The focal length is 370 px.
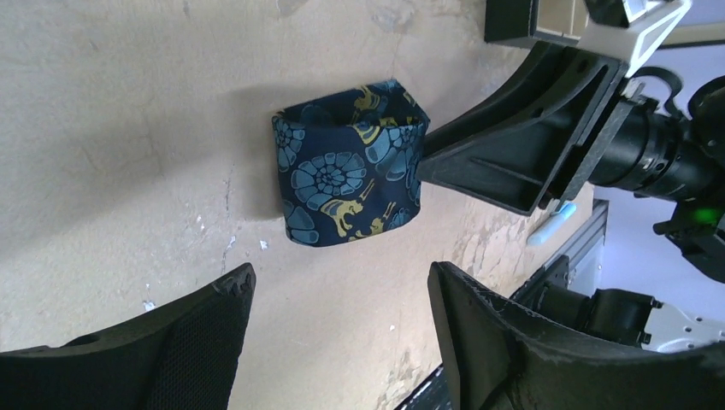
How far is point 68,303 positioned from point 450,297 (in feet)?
0.578

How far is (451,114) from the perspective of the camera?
1.119 ft

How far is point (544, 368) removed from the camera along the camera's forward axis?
0.209ft

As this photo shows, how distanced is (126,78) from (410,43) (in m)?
0.200

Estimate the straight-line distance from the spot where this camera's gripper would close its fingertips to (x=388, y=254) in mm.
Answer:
173

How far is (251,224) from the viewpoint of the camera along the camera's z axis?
22.7cm

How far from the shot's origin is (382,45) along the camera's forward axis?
0.270 m

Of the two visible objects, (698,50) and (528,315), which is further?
(698,50)

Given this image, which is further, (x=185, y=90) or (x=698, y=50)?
(x=698, y=50)

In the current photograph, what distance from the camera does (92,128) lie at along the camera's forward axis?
16.5 centimetres

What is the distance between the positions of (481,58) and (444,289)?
29.3 centimetres

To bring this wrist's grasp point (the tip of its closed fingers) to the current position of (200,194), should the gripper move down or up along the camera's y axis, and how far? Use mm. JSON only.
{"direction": "up", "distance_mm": 33}

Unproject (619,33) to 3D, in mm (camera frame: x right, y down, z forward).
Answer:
(147, -102, 212)

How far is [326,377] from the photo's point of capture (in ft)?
0.974

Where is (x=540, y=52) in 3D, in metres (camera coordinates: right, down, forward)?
(0.114, -0.103, 0.241)

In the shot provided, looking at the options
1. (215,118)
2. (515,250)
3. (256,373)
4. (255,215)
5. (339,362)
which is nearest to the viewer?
(215,118)

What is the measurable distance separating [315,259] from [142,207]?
0.387ft

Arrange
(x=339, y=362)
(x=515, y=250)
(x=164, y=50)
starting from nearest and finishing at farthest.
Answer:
(x=164, y=50) < (x=339, y=362) < (x=515, y=250)

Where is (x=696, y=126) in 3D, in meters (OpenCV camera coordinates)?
(0.204, -0.051, 0.226)

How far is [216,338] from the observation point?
108 mm

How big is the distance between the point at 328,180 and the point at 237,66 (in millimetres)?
83

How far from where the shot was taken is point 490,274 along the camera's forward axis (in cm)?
45.6

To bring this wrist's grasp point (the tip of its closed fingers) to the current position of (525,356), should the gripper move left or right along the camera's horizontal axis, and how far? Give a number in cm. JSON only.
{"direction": "right", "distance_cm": 3.9}

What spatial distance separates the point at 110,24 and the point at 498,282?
1.503 ft

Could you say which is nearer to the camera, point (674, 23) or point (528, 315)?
point (528, 315)

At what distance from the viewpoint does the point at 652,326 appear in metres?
0.428

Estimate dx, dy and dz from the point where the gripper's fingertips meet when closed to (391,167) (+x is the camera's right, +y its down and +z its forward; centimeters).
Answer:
(2.1, -4.7, 5.3)
